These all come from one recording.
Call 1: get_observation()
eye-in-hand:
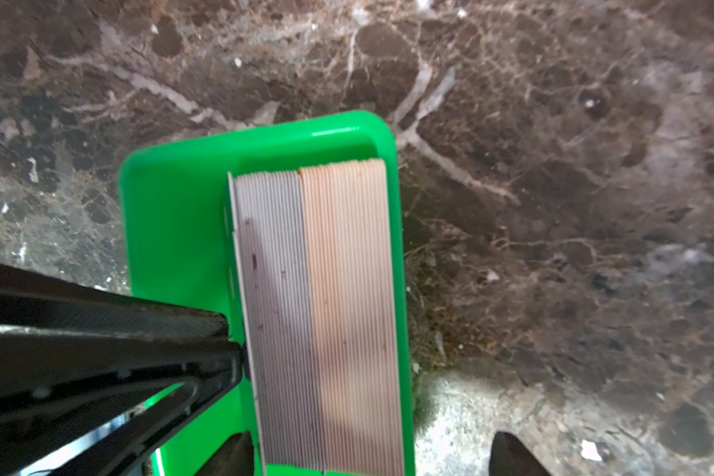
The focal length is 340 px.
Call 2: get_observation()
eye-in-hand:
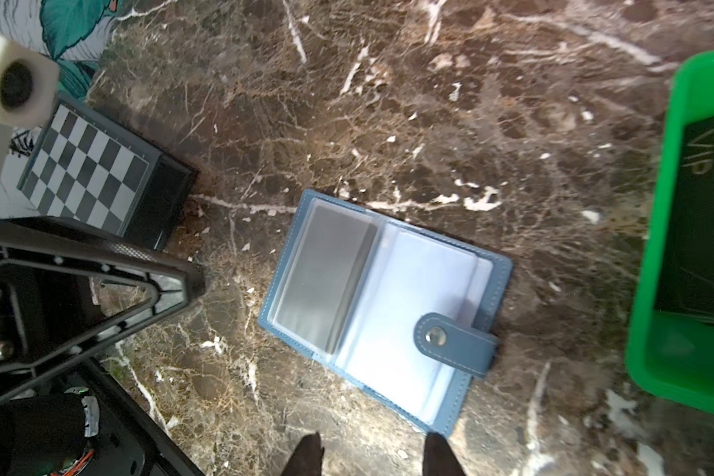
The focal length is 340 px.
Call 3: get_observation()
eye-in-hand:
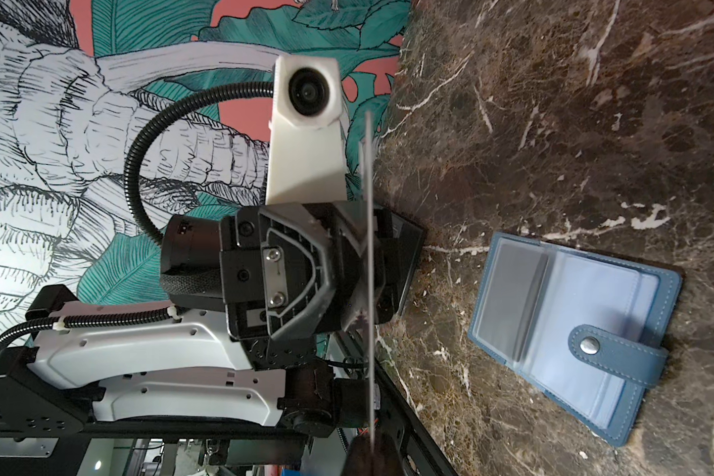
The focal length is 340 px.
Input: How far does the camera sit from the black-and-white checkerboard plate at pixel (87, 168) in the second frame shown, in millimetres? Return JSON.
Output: {"answer_mm": 353}
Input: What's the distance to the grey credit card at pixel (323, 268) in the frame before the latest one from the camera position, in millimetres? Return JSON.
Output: {"answer_mm": 239}
